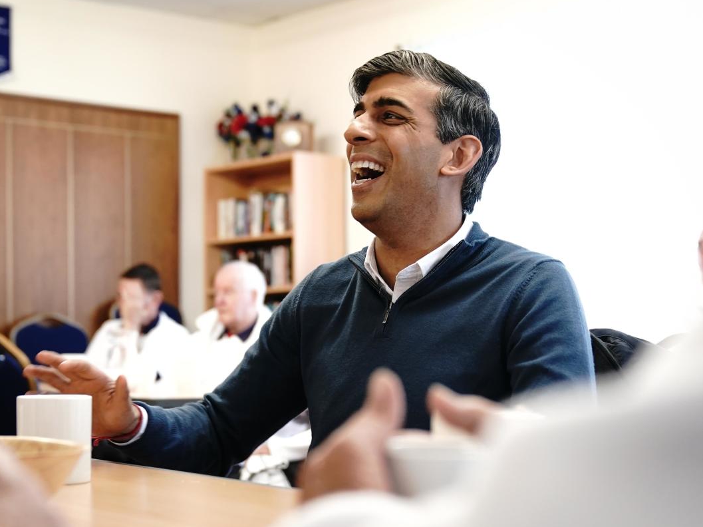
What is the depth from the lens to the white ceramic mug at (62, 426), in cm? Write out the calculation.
Opposite edges: (66, 394), (66, 483)
Physical span parallel to the image plane ≈ 12.7 cm
Span in the image = 483 - 394 = 89 px
Focal length ≈ 1020 px
Depth = focal length * physical span / span in the image = 1020 * 12.7 / 89 = 145.6 cm
